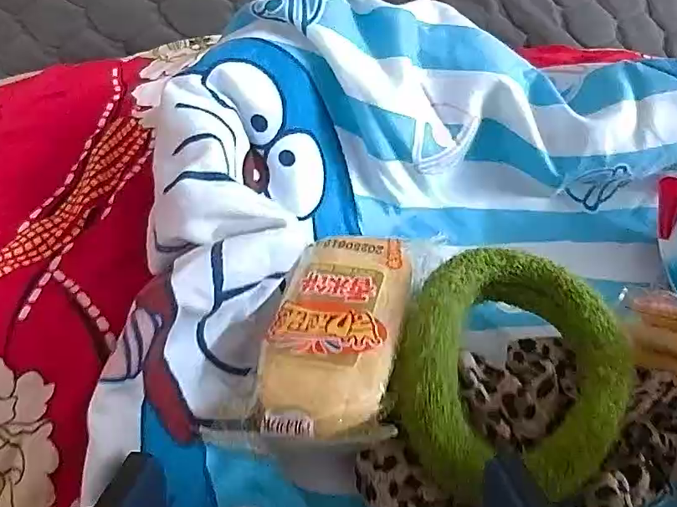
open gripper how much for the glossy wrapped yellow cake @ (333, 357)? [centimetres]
3.6

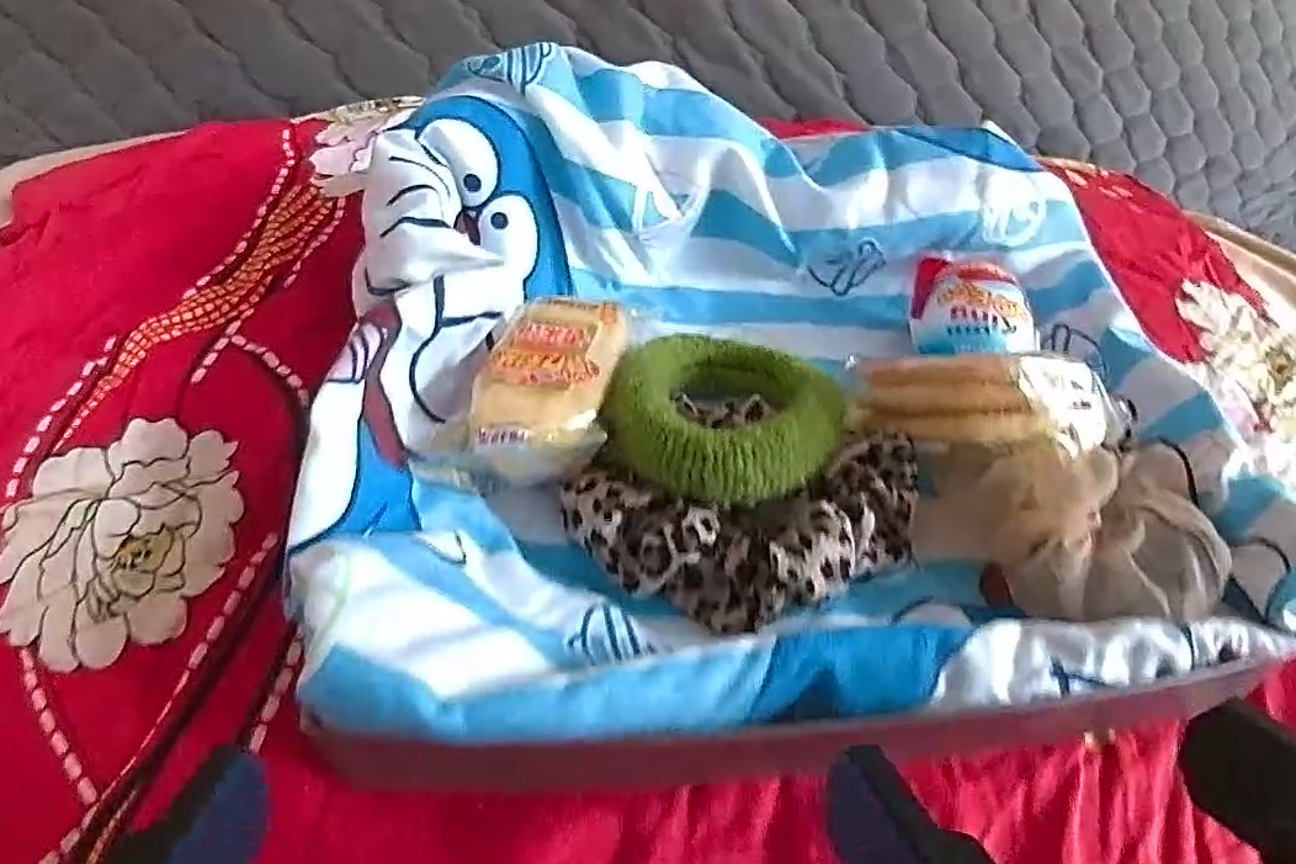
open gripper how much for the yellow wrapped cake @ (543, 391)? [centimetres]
3.7

